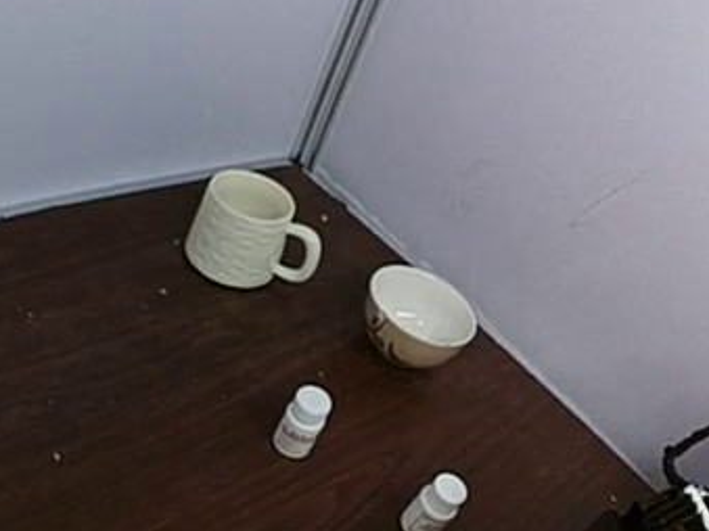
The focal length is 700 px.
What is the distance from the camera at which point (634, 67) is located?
0.714 m

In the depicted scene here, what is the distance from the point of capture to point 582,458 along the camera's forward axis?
2.328 ft

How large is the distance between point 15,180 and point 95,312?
0.195 m

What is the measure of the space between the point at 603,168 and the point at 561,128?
0.068 metres

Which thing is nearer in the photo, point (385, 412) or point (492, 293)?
point (385, 412)

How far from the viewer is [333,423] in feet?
2.028

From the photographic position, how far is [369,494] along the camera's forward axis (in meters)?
0.567

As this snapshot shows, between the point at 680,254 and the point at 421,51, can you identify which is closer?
the point at 680,254

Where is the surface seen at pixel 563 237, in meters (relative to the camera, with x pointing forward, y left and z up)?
(0.812, -0.248, 0.035)

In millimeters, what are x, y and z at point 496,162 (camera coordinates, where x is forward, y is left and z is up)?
(850, -175, 128)

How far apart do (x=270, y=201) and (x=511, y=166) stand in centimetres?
30.4

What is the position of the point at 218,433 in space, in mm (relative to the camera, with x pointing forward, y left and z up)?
(557, 111, -138)

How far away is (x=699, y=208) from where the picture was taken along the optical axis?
2.291ft

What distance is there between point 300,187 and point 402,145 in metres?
0.148

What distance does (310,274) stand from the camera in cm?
72.5

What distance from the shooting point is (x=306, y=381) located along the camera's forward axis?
0.646 meters

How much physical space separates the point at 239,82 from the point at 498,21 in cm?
32.5

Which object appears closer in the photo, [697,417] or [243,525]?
[243,525]

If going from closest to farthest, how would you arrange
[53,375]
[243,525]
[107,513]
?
[107,513]
[243,525]
[53,375]

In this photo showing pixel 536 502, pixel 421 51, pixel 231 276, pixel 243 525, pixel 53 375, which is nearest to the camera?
pixel 243 525

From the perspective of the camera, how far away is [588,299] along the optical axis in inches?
31.70

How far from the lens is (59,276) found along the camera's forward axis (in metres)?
0.627

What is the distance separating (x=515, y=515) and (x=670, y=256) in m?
0.336
